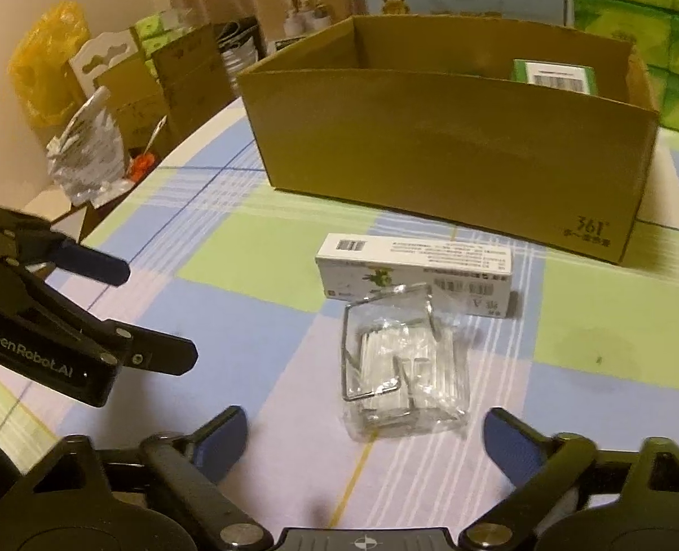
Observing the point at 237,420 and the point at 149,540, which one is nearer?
the point at 149,540

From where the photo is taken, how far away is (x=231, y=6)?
59.24 inches

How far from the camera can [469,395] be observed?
22.6 centimetres

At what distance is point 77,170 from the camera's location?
102.3cm

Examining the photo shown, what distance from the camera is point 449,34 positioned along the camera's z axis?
1.337 feet

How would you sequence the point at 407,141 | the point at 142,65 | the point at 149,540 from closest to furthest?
the point at 149,540
the point at 407,141
the point at 142,65

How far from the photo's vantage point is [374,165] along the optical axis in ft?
1.104

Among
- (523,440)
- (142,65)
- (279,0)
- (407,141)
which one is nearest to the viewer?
(523,440)

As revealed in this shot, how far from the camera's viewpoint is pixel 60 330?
0.125 metres

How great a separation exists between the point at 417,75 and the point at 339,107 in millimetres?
74

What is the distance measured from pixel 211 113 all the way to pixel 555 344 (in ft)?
4.440

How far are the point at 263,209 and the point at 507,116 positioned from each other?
0.798 feet

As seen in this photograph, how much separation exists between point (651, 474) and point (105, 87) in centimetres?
130.5

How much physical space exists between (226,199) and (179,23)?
1217mm

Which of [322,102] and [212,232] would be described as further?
[212,232]

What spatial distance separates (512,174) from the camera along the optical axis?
27.5cm

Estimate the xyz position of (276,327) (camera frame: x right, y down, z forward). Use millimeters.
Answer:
(-44, 35, 290)

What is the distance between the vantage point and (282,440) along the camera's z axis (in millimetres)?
226

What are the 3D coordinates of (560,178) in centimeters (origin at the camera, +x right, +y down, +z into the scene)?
(14.9, -6.9, 25.4)

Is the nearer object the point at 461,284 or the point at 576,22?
the point at 461,284

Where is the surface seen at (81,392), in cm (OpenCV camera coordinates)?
(-9.1, 3.9, 12.4)

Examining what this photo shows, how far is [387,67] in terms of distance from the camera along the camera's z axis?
478mm

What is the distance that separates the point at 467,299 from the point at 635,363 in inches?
4.72
